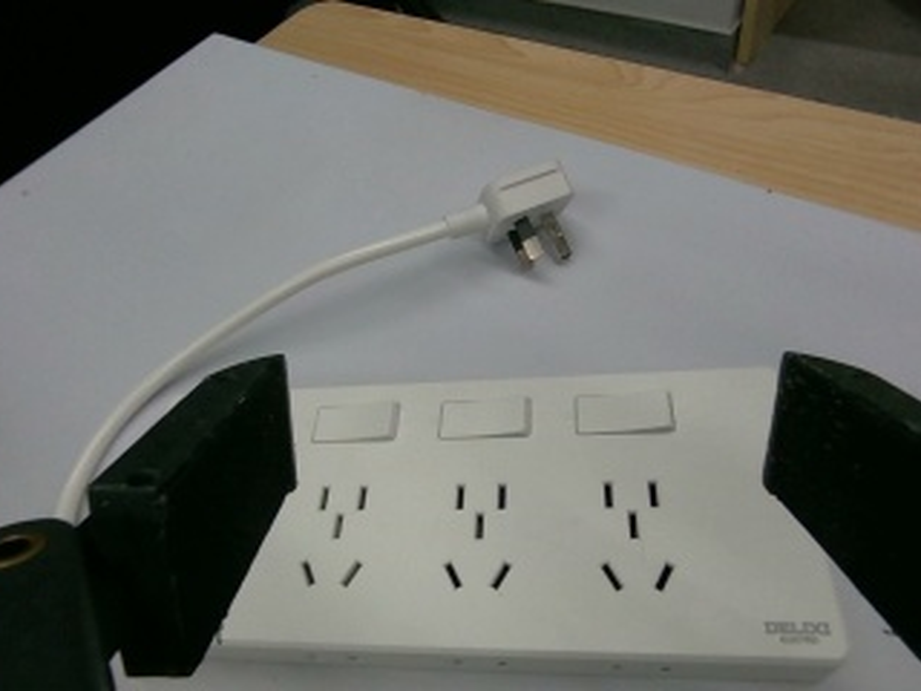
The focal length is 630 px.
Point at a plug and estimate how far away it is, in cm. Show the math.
Position in the image: (522, 200)
Opposite edges: (520, 175), (539, 256)
Span in pixels = √((539 − 520)² + (256 − 175)²) = 83 px
True span ≈ 3.4 cm
Depth = focal length × true span ÷ span in pixels = 630 × 3.4 ÷ 83 = 25.8 cm
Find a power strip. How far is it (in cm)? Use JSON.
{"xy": [531, 525], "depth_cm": 18.1}
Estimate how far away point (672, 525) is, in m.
0.174
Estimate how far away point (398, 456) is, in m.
0.201
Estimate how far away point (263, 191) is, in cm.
33.8
